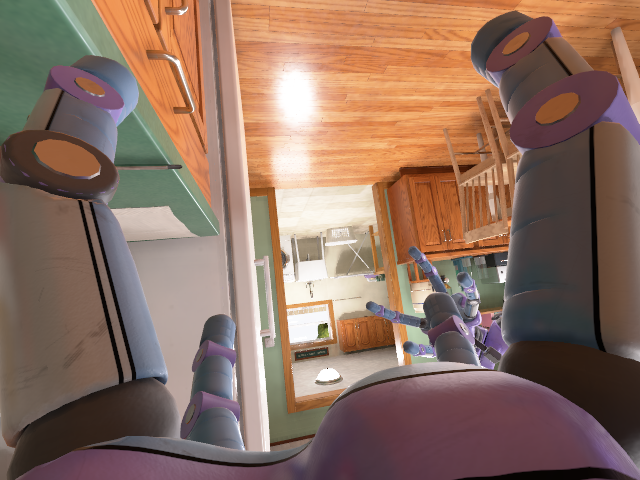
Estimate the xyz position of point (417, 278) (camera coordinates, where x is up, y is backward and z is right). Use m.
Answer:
(-0.368, -2.921, 0.932)

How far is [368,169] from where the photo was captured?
2922 millimetres

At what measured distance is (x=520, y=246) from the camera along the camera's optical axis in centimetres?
6.2

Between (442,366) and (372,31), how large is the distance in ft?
5.279

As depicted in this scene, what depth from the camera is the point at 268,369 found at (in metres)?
2.780

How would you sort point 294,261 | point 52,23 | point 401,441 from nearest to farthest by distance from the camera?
1. point 401,441
2. point 52,23
3. point 294,261

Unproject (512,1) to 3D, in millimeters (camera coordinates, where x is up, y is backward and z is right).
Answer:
(990, -1269, 799)

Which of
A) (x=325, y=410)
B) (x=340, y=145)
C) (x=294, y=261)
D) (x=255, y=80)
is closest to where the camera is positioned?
(x=255, y=80)

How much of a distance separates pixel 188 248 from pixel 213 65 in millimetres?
573

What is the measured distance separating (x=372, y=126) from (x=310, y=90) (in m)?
0.623

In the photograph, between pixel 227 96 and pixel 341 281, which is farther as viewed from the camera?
pixel 341 281

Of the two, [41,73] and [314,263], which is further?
[314,263]

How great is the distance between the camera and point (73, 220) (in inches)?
2.46

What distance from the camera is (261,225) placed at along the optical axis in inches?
118.51

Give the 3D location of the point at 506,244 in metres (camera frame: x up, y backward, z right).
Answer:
(-0.043, -2.951, 1.800)

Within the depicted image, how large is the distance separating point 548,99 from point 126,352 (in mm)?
107

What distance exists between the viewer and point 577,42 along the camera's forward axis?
155.3cm

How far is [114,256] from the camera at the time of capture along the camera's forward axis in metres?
0.064

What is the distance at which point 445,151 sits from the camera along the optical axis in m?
2.716

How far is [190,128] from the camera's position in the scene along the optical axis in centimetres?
58.2

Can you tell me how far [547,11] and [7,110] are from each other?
1.888 m
